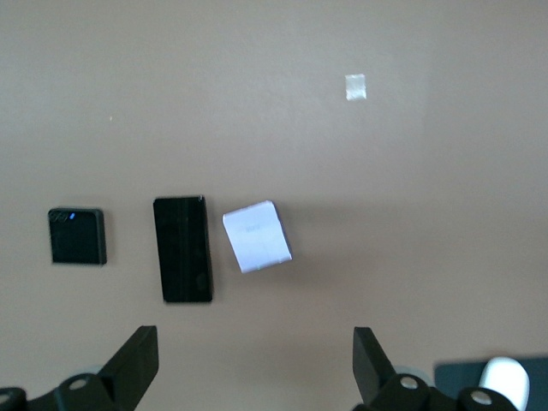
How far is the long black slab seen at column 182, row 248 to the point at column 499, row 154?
About 18 inches.
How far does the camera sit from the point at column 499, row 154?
Looks like 17 inches.
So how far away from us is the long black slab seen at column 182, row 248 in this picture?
About 18 inches from the camera.
